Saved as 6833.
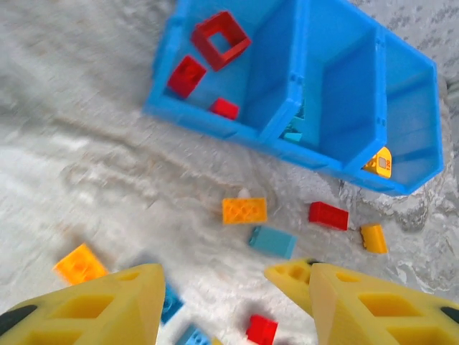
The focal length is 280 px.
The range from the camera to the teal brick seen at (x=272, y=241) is 37.0 cm.
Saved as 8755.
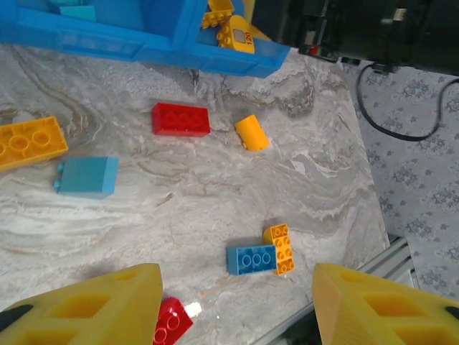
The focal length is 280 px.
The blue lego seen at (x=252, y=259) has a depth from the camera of 34.1 cm.
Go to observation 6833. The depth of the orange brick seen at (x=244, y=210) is 37.6 cm.
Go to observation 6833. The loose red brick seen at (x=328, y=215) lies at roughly 43.7 cm from the camera.
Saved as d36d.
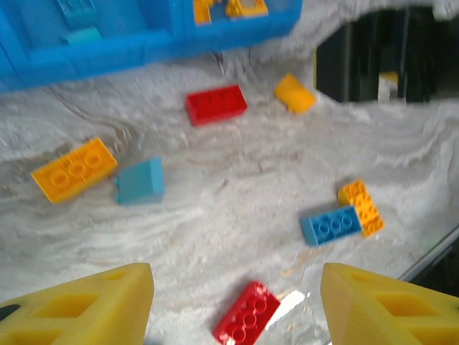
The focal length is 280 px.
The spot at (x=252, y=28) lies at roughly 32.5 cm from the camera.
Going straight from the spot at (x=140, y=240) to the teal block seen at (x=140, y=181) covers 6.1 cm.
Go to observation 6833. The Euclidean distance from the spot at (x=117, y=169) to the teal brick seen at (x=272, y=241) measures 21.5 cm.
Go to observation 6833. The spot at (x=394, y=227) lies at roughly 53.9 cm from the camera.
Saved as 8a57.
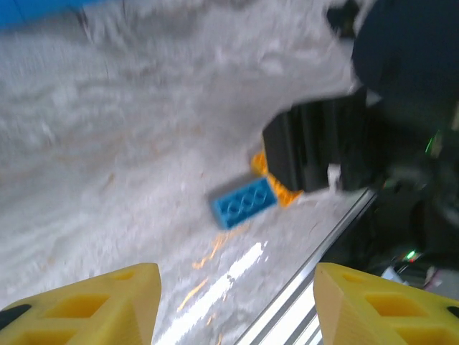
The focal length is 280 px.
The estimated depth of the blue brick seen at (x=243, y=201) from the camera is 28.4 cm.
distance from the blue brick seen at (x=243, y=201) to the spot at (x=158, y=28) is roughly 21.0 cm
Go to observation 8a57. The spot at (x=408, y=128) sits 15.0 cm from the camera.
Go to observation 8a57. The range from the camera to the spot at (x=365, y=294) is 6.8 cm.
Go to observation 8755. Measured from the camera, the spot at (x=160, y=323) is 26.5 cm away.
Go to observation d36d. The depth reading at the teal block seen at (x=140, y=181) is 25.0 cm.
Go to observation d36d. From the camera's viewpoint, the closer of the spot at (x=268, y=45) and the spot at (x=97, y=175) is the spot at (x=97, y=175).
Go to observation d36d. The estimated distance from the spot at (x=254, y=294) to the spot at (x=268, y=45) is 31.8 cm.
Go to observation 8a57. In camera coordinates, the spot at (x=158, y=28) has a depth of 30.6 cm.
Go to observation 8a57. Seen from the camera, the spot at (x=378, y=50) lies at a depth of 9.3 cm.
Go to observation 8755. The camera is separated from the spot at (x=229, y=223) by 35.9 cm.
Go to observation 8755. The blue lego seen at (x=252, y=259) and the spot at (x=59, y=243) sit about 20.5 cm from each other.
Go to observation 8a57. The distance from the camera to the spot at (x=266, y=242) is 30.5 cm.
